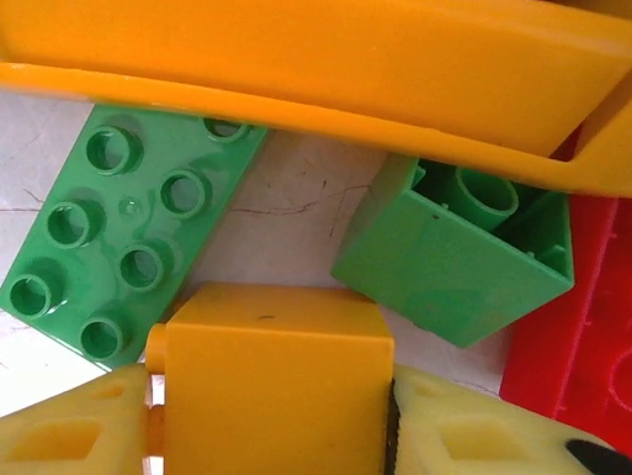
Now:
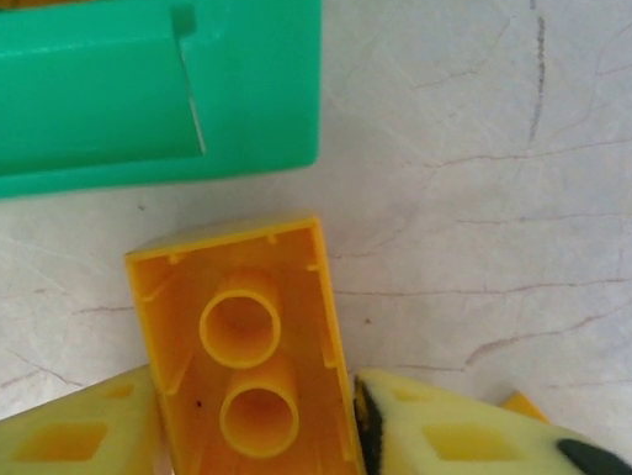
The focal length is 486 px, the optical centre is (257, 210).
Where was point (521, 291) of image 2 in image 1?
out of view
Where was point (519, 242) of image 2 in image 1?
out of view
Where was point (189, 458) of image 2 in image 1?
moved
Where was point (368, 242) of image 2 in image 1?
out of view
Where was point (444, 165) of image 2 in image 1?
out of view
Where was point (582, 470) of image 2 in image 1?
on the gripper
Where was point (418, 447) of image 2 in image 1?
on the gripper
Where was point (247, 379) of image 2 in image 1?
moved
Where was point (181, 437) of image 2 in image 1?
moved
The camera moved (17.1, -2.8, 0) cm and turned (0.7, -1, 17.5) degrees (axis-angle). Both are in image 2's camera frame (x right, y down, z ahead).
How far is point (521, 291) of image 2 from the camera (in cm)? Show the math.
Match in image 1: out of view, so can't triangulate
Estimated depth ≈ 9.7 cm
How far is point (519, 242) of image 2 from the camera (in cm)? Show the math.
Match in image 1: out of view, so can't triangulate
Estimated depth ≈ 9.6 cm
